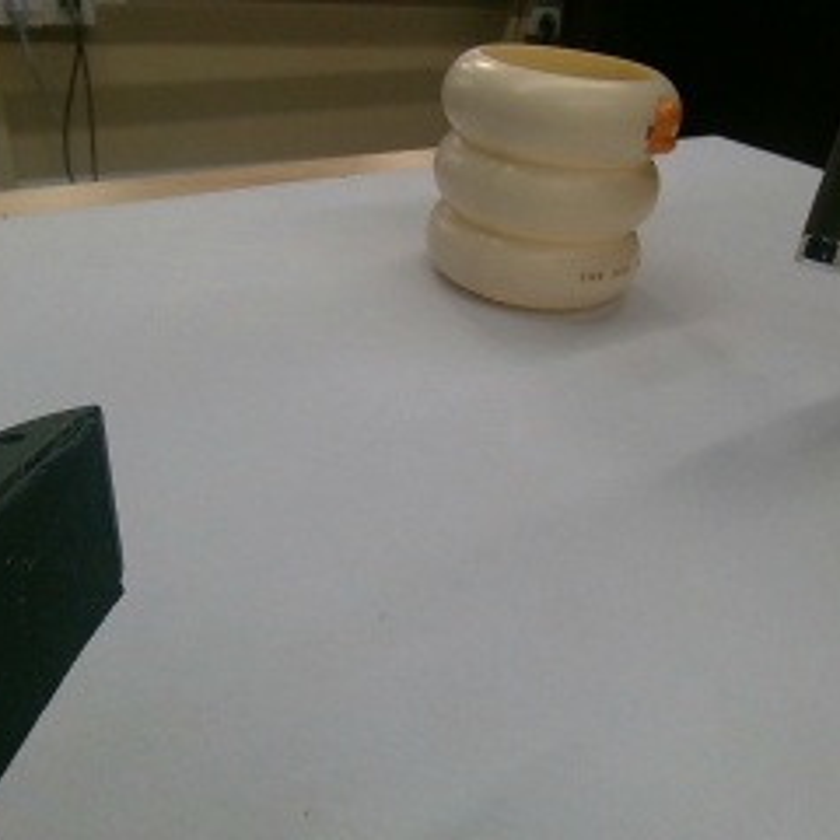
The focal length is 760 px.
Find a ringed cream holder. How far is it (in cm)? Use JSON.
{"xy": [565, 113], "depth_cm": 29.7}
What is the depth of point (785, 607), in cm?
21.0
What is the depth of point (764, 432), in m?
0.28
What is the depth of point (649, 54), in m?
1.23
